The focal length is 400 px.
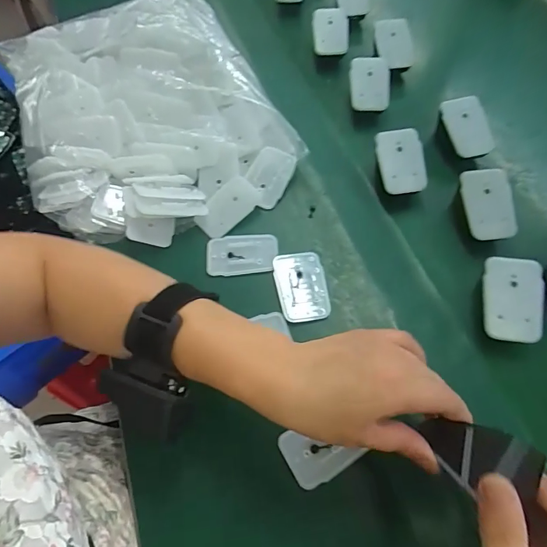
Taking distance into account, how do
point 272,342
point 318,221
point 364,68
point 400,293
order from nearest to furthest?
point 272,342, point 400,293, point 318,221, point 364,68

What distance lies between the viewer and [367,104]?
46.2cm

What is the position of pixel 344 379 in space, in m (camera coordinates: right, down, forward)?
(0.041, 0.061, 0.232)

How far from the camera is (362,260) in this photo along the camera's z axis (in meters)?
0.386

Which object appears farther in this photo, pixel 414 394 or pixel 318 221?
pixel 318 221

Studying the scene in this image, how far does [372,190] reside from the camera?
1.376 ft

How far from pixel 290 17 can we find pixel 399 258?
436mm

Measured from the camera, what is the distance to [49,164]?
412 millimetres

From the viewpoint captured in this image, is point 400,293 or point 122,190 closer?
point 400,293

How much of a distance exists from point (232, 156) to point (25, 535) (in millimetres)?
369

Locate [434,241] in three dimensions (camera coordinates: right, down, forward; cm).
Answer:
(16.1, -3.2, 40.2)

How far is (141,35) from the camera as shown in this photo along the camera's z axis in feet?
1.513

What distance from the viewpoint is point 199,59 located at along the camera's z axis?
17.29 inches

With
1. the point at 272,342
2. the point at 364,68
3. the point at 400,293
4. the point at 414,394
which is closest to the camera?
the point at 414,394

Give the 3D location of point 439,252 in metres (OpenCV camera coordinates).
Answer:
(0.164, -0.021, 0.396)

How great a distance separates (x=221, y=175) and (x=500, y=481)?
36.8 centimetres

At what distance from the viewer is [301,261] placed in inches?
15.16

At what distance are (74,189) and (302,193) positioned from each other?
0.761 ft

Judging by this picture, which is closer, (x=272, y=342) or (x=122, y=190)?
(x=272, y=342)

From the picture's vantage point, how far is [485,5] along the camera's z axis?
69.5 cm

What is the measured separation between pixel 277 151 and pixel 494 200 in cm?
21.9

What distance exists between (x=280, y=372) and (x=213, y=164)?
28.3cm

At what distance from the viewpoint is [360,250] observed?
1.286ft
